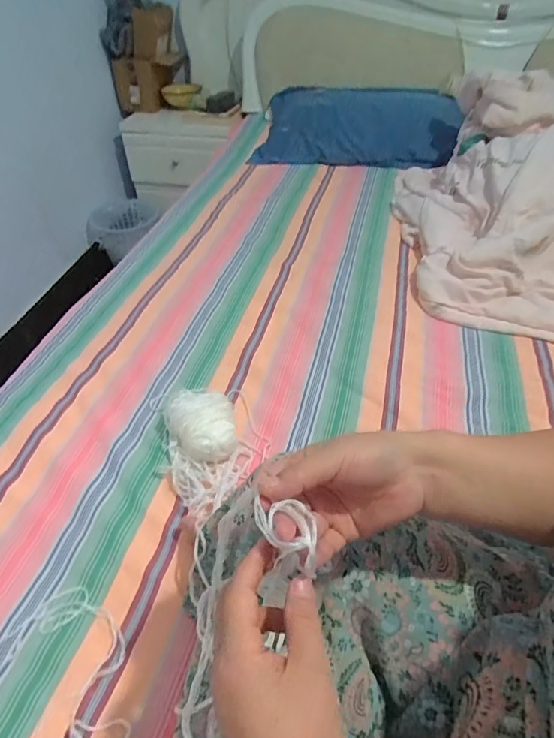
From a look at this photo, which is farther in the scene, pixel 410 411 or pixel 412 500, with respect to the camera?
pixel 410 411

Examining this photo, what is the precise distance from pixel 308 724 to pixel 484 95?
1354mm

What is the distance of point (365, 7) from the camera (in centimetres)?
172.7

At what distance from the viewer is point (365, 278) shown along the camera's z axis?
1005mm

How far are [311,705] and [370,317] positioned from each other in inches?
28.97

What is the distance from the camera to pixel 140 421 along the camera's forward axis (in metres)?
0.69

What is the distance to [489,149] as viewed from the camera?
1.04 metres

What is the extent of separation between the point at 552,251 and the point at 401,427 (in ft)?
1.79

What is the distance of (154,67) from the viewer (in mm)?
1884

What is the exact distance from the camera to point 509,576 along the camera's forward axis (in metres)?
0.41

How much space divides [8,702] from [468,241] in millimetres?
1123

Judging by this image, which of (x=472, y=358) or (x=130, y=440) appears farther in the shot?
(x=472, y=358)

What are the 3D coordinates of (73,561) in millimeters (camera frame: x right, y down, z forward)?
(-241, 228, 525)

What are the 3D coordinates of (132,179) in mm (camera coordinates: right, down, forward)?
(-645, -847, 1974)

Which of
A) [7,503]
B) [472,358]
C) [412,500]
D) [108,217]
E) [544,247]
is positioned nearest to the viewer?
[412,500]

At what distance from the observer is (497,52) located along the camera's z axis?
1.64m

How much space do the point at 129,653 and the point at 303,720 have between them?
1.065 feet

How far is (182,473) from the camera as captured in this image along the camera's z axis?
0.59 m

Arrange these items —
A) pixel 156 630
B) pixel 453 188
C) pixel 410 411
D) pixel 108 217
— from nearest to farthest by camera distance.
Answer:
1. pixel 156 630
2. pixel 410 411
3. pixel 453 188
4. pixel 108 217

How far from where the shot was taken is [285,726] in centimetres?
21.3

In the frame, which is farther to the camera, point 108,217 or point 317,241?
point 108,217

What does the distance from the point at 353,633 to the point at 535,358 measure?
60.3 cm

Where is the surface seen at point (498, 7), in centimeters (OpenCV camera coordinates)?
(81.5, -133.5, 164.4)
